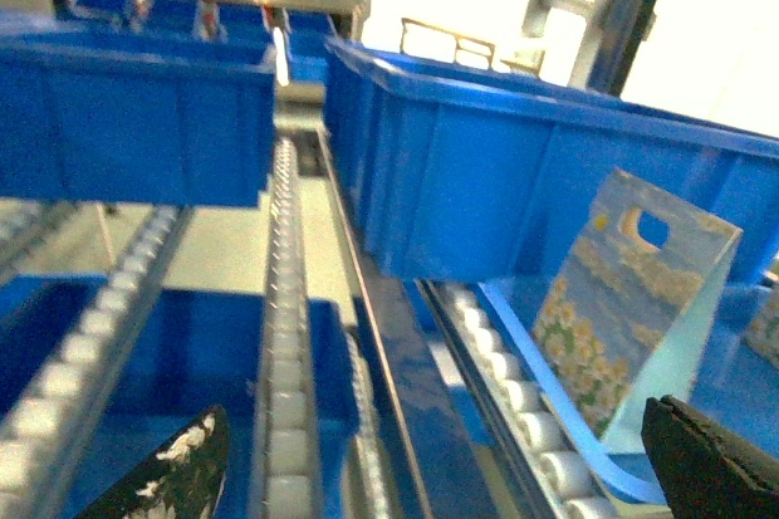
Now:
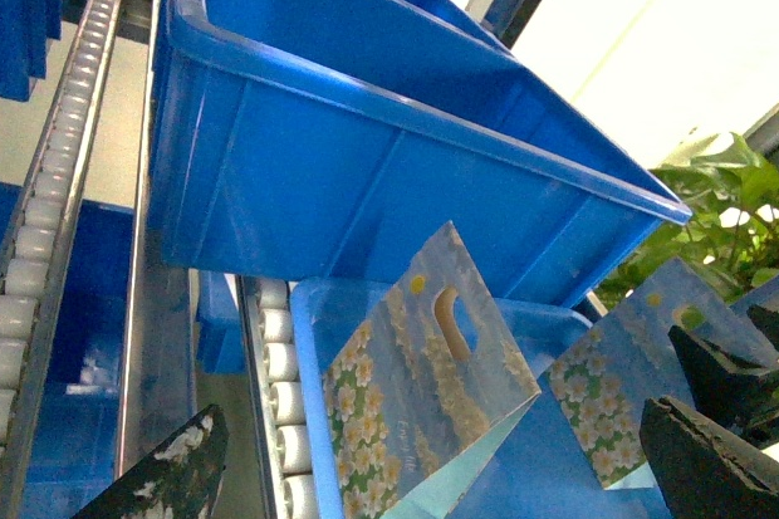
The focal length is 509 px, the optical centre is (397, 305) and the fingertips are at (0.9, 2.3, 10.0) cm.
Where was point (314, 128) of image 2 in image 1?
[488, 137]
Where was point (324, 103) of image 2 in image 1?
[493, 114]
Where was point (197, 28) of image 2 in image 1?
[404, 75]
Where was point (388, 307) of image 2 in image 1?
[577, 255]
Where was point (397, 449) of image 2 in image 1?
[618, 350]
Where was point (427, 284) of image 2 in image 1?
[609, 217]
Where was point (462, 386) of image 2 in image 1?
[666, 266]
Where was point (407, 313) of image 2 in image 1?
[597, 245]
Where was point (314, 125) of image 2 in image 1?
[487, 133]
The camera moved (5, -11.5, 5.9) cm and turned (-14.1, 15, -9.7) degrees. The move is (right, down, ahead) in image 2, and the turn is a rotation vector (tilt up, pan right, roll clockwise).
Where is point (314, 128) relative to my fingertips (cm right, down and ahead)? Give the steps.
Same point in image 1: (488, 137)
Lens distortion: small
Without the rotation = (488, 137) rotated by (14.1, -15, 9.7) degrees = (397, -3)
Shift in y = -3 - 128 = -131 px
Pixels from centre = -3 - 305 = -308 px
Depth = (focal length * move down - pixels from centre * move ahead) / shift = (509 * (-11.5) - (-308) * 5.9) / (-131) = (-5853.5 - (-1817.2)) / (-131) = -4036.3 / (-131) = 30.8 cm
Right of the camera = (x - centre x) * depth / focal length = (314 - 397) * 30.8 / 509 = -5.0 cm
Down from the camera = (y - centre y) * depth / focal length = (128 - 305) * 30.8 / 509 = -10.7 cm
Offset = (right, down, depth) - fingertips = (-5.0, -10.7, 30.8) - (0.9, 2.3, 10.0) = (-5.9, -13.0, 20.8) cm
Between the fingers? no
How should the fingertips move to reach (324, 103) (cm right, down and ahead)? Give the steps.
Same point in image 1: (493, 114)
Lens distortion: small
Without the rotation = (493, 114) rotated by (14.1, -15, 9.7) degrees = (408, -29)
Shift in y = -29 - 103 = -132 px
Pixels from centre = -29 - 305 = -334 px
Depth = (focal length * move down - pixels from centre * move ahead) / shift = (509 * (-11.5) - (-334) * 5.9) / (-132) = (-5853.5 - (-1970.6)) / (-132) = -3882.9 / (-132) = 29.4 cm
Right of the camera = (x - centre x) * depth / focal length = (324 - 397) * 29.4 / 509 = -4.2 cm
Down from the camera = (y - centre y) * depth / focal length = (103 - 305) * 29.4 / 509 = -11.7 cm
Offset = (right, down, depth) - fingertips = (-4.2, -11.7, 29.4) - (0.9, 2.3, 10.0) = (-5.1, -14.0, 19.4) cm
Between the fingers? no
